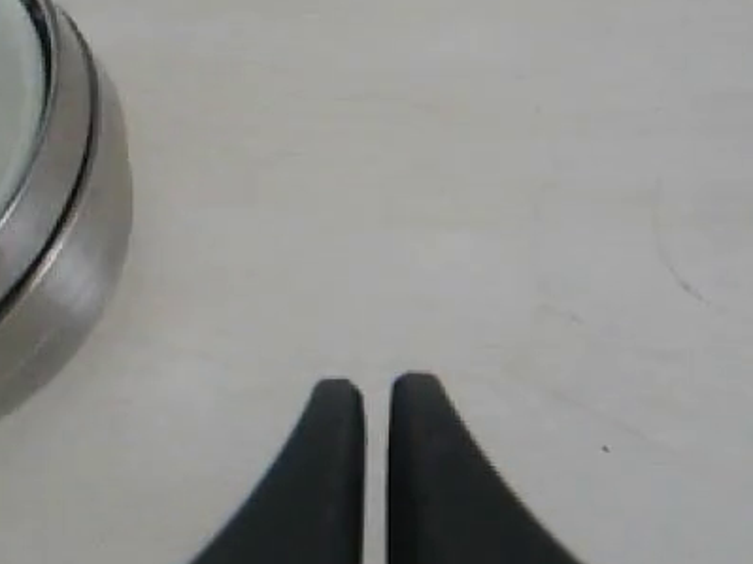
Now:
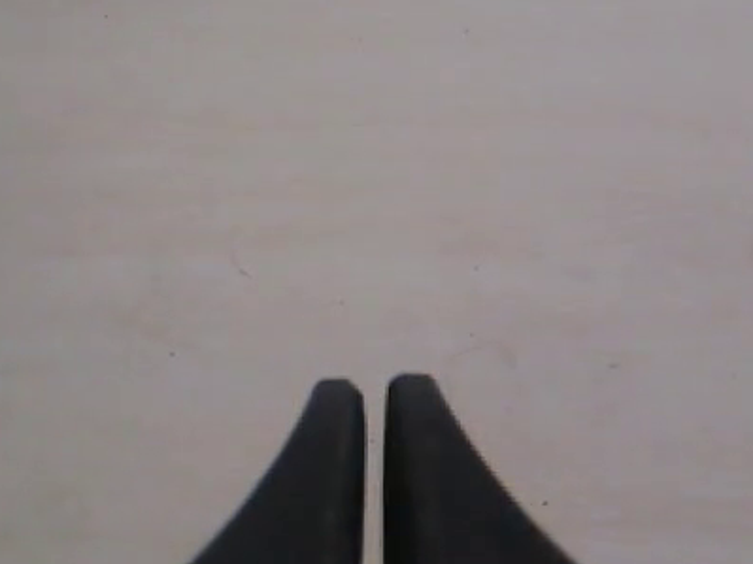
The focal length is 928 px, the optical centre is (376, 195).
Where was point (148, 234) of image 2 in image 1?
[517, 206]
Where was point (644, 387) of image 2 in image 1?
out of view
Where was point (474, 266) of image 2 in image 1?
out of view
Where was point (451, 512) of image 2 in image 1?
on the gripper
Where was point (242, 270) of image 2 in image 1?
[689, 296]
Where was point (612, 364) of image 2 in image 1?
out of view
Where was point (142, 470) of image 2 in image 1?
out of view
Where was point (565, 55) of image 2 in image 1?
out of view
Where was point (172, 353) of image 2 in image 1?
[607, 460]
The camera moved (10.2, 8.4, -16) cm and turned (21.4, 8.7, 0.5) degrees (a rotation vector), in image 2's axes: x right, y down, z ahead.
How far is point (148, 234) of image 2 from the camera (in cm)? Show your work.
Match in image 1: (517, 206)
Lens distortion: small
Without the rotation = (517, 206) rotated by (-21.4, -8.7, -0.5) degrees = (380, 569)
Parallax in y = 569 - 234 = 335 px
Pixels from centre = 569 - 195 = 374 px
Depth = (focal length * move down - pixels from centre * move ahead) / parallax = (928 * 8.4 - 374 * (-16)) / 335 = (7795.2 - (-5984)) / 335 = 13779.2 / 335 = 41.1 cm
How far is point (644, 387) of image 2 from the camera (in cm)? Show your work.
Match in image 1: out of view, so can't triangulate
Estimated depth ~ 32.4 cm
